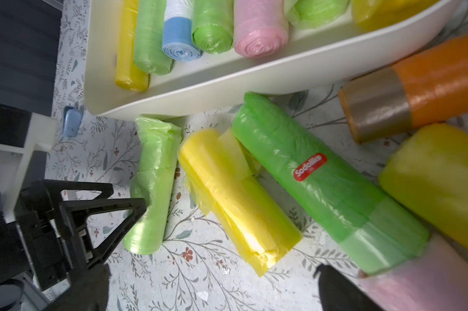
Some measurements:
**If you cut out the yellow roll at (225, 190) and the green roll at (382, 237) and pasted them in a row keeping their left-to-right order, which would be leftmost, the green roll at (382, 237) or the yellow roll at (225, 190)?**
The yellow roll

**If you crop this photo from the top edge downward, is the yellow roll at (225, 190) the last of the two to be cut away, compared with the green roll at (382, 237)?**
No

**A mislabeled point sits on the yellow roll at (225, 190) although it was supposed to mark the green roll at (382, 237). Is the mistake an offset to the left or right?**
Left

